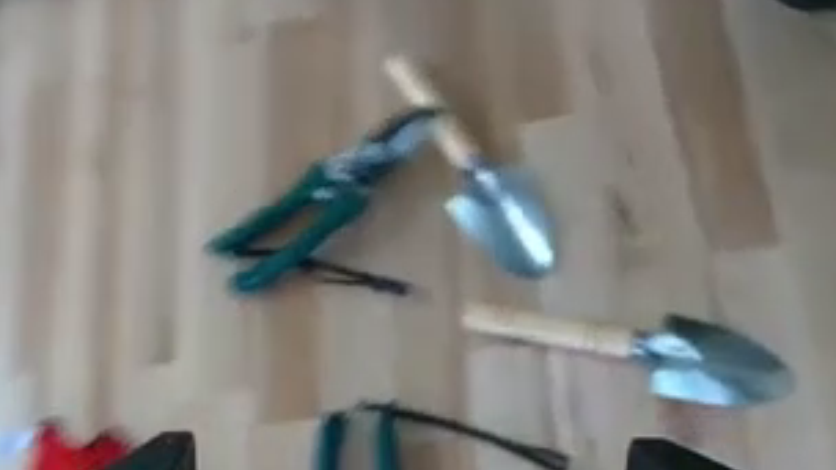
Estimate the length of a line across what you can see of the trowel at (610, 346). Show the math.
Actual size ≈ 17.5 cm
Edge pixels: (462, 322), (790, 376)
Apparent size = sqrt((790 - 462)^2 + (376 - 322)^2) = 332 px
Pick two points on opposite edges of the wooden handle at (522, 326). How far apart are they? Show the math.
Actual size ≈ 9.3 cm
Edge pixels: (462, 316), (630, 345)
Apparent size = sqrt((630 - 462)^2 + (345 - 316)^2) = 170 px
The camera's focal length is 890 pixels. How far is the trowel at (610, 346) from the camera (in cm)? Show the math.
Depth = focal length * actual size / apparent size = 890 * 17.5 / 332 = 46.9 cm
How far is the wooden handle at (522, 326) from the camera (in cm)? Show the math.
Depth = focal length * actual size / apparent size = 890 * 9.3 / 170 = 48.7 cm
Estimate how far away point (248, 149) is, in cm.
59.4
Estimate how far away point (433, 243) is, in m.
0.540
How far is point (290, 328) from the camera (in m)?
0.543
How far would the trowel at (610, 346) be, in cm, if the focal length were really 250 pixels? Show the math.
Depth = focal length * actual size / apparent size = 250 * 17.5 / 332 = 13.2 cm
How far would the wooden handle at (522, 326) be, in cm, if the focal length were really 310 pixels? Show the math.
Depth = focal length * actual size / apparent size = 310 * 9.3 / 170 = 17.0 cm
